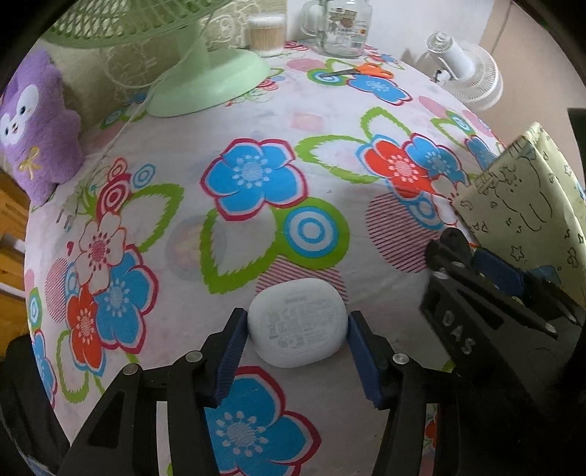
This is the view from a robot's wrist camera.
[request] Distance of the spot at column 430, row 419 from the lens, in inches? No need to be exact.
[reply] I'd estimate 4 inches.
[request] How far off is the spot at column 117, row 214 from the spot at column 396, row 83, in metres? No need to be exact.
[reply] It comes to 0.38 metres.
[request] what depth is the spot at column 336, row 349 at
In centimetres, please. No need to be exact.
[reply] 11 centimetres or so.
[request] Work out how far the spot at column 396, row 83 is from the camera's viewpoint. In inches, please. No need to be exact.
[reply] The camera is 9 inches from the spot at column 396, row 83.
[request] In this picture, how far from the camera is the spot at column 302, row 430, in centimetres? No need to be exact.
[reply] Approximately 10 centimetres.
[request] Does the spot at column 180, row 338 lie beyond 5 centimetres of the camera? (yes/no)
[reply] Yes
